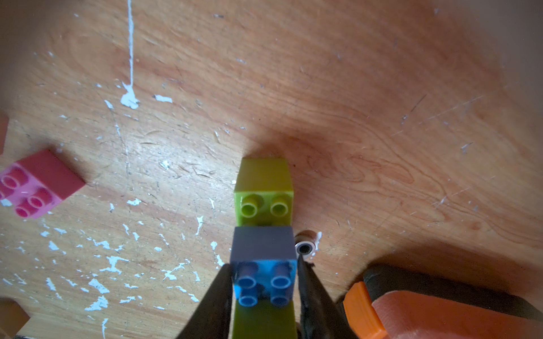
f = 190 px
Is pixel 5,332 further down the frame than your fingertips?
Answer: Yes.
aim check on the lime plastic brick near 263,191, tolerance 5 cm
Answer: yes
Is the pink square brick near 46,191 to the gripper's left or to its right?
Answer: Relative to my fingers, the pink square brick near 46,191 is on my left.
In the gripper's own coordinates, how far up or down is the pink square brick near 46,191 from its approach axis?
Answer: To line the gripper up with the pink square brick near 46,191 in its own frame, it must move 1.9 cm up.
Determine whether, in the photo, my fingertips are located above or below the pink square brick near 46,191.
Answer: The fingertips appear below the pink square brick near 46,191 in the photo.
